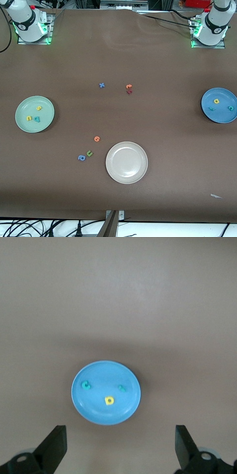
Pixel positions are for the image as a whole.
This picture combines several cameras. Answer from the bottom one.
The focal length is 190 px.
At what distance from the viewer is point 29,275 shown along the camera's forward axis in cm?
51.2

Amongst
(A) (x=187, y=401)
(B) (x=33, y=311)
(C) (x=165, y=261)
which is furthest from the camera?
(A) (x=187, y=401)

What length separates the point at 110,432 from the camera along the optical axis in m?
0.607

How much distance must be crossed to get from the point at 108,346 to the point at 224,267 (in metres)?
0.372

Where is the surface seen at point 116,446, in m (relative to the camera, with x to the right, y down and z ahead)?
(-0.007, 0.294, 0.618)

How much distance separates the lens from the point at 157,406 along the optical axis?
578mm

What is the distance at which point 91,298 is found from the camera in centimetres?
51.6

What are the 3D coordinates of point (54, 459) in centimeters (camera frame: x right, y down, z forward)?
(-4.3, 7.1, 13.1)

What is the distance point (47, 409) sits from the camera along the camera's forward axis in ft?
1.967

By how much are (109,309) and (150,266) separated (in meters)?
0.154

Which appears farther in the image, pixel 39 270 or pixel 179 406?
pixel 179 406

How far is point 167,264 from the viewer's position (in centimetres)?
48.5

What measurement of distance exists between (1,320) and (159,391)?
1.595 feet

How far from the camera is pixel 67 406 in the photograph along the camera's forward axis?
0.594 meters

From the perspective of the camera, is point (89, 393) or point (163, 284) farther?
point (89, 393)

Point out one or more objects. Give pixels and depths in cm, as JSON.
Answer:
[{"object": "round blue plate", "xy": [105, 392], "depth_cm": 57.2}]

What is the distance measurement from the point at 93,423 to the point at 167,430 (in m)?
0.234

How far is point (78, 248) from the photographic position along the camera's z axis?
0.489 m
